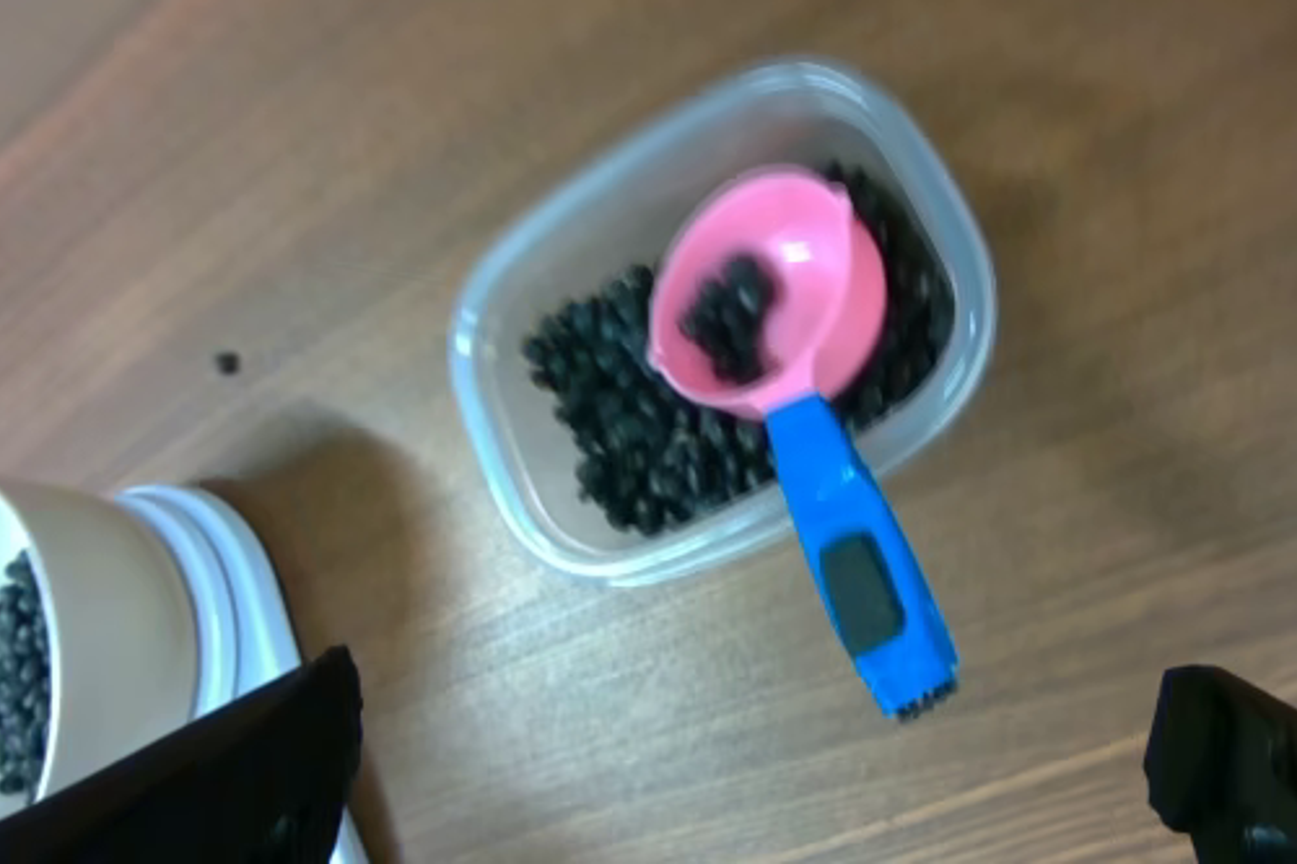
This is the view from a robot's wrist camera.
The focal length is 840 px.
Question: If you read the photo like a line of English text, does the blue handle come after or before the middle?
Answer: After.

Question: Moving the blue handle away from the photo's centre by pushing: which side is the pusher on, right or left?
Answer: Left.

